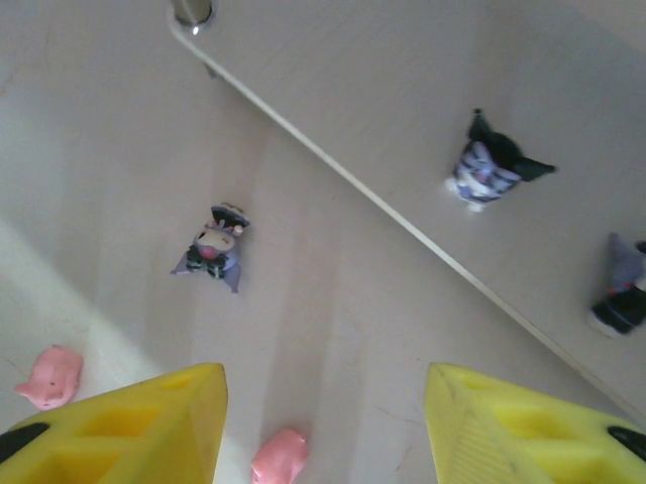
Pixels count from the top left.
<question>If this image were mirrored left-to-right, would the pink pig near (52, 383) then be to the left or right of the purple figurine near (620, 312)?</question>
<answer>Right</answer>
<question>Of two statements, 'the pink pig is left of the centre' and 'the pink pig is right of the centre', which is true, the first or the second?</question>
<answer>The first</answer>
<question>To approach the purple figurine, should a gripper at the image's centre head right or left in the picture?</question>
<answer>Right</answer>
